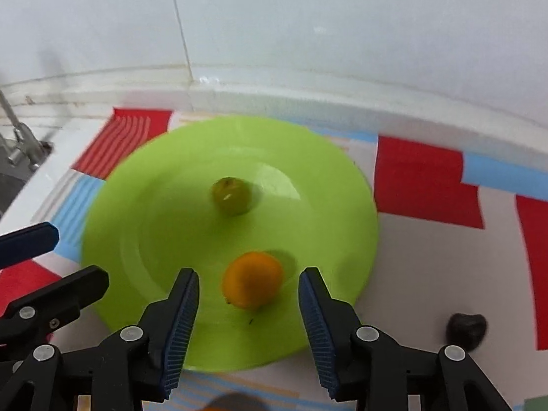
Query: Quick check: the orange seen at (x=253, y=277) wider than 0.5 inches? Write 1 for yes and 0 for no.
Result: 1
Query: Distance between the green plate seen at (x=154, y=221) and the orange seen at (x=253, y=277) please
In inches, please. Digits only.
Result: 4
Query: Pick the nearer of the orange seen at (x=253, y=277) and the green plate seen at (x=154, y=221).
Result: orange
